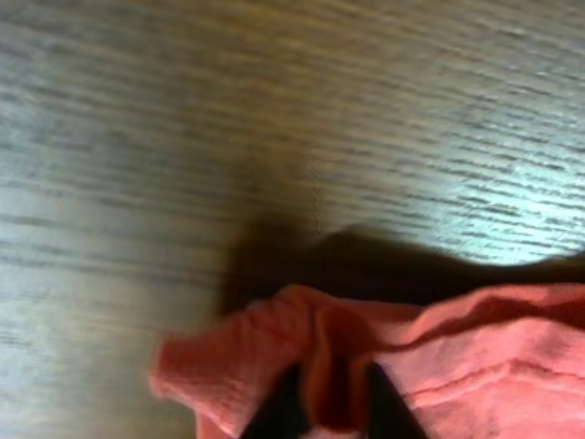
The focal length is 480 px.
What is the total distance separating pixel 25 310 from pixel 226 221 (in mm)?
52

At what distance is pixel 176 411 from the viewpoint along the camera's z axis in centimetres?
13.8

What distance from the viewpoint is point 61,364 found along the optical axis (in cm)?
12.3

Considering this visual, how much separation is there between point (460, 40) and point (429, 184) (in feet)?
0.09

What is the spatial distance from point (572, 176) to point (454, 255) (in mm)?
28

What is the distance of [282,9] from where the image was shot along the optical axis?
6.8 cm

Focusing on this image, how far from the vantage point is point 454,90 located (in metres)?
0.07

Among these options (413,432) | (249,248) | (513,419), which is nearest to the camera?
(413,432)

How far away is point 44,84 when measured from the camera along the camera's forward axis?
0.08 m

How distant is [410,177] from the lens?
0.09m

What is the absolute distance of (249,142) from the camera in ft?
0.27

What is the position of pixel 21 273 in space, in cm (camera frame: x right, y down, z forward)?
(-5.5, 1.1, 10.3)

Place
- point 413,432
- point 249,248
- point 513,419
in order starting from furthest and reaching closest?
point 513,419 → point 249,248 → point 413,432

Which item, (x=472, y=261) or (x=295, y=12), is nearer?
(x=295, y=12)

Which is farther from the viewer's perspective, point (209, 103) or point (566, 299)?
point (566, 299)

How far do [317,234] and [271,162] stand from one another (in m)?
0.02

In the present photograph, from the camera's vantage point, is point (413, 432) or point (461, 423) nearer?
point (413, 432)

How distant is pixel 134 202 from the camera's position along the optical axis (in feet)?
0.30

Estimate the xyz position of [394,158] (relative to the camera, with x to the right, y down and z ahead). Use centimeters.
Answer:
(1.8, -1.1, 8.4)

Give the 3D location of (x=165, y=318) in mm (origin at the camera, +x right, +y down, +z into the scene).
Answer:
(-29, 23, 112)

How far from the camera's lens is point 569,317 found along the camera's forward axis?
10.0 cm

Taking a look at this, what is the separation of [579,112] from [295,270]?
6.1 cm
